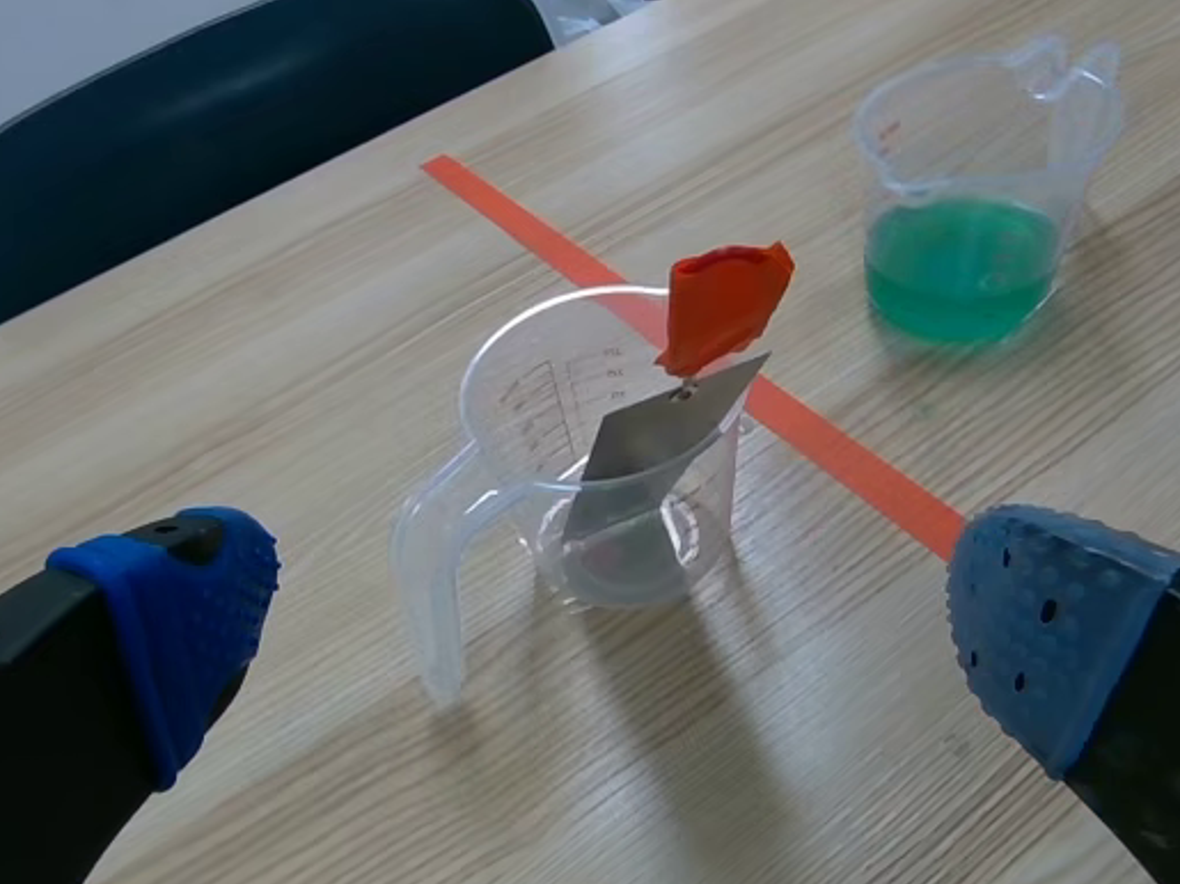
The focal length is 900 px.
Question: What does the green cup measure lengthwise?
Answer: Roughly 116 mm at its longest.

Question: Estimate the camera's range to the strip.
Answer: Roughly 255 mm from the viewpoint.

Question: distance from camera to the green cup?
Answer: The depth is 325 mm.

